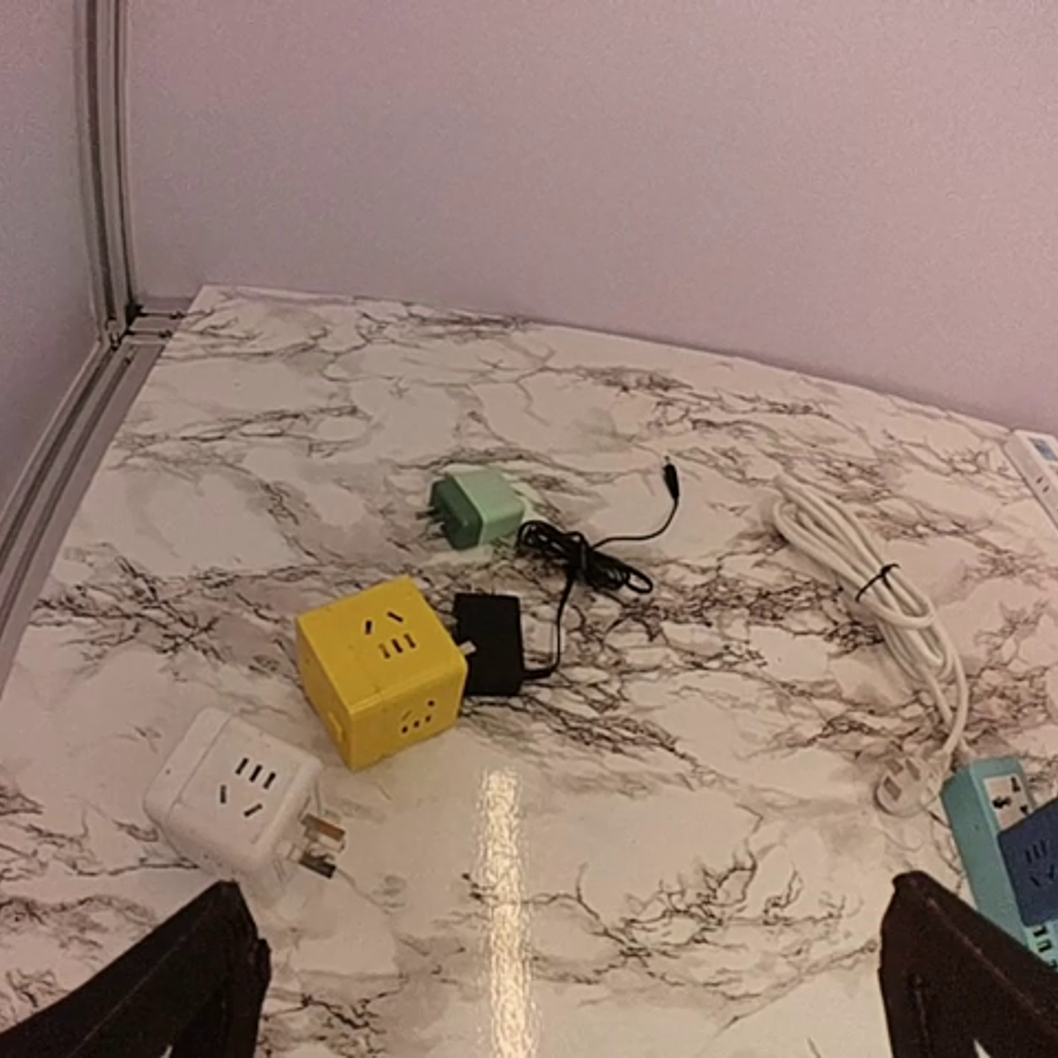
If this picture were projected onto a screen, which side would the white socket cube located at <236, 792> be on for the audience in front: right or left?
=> left
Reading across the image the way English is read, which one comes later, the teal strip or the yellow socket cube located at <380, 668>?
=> the teal strip
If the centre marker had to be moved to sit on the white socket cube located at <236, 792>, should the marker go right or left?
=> left
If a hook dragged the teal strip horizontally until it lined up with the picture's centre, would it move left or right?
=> left
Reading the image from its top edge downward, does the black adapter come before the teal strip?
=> yes
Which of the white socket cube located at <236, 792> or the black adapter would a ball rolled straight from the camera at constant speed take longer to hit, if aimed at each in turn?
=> the black adapter
